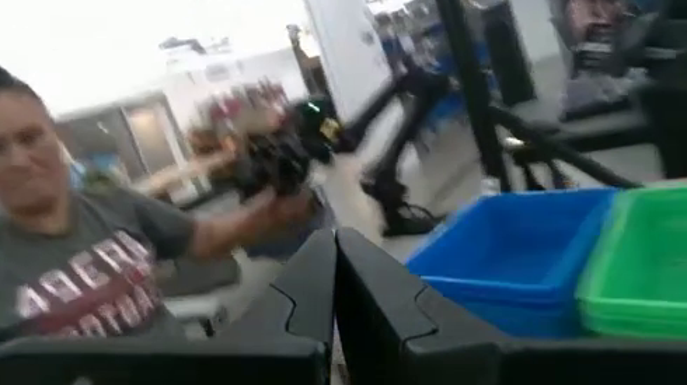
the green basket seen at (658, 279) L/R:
right
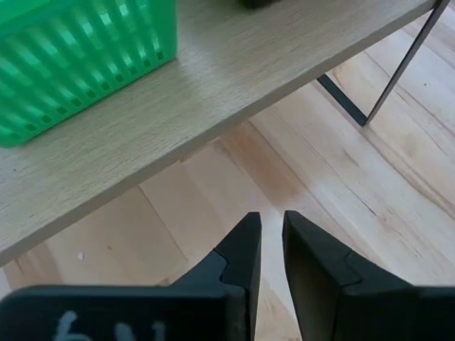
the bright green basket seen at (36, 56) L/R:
left
